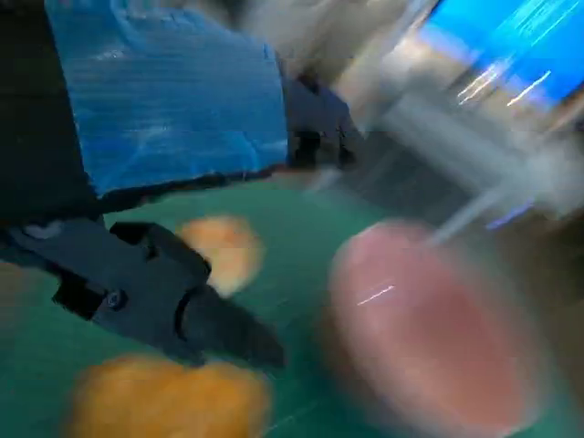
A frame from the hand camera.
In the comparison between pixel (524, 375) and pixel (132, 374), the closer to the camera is pixel (132, 374).
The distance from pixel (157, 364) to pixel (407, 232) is 207 millimeters.
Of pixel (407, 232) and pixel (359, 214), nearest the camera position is pixel (407, 232).
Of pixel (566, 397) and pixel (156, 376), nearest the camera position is pixel (156, 376).
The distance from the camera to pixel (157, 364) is 202 millimeters.
